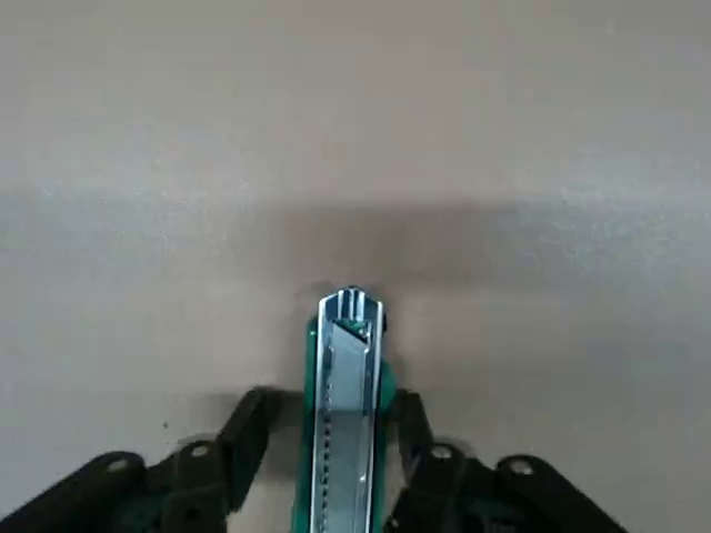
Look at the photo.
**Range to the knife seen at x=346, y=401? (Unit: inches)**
5.4 inches

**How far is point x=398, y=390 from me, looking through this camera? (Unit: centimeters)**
15.5 centimeters

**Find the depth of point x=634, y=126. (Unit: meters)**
0.149 meters

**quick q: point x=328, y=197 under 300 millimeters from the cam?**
yes

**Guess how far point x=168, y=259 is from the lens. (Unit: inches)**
5.9 inches

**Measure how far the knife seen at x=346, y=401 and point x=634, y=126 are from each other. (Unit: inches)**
5.4 inches

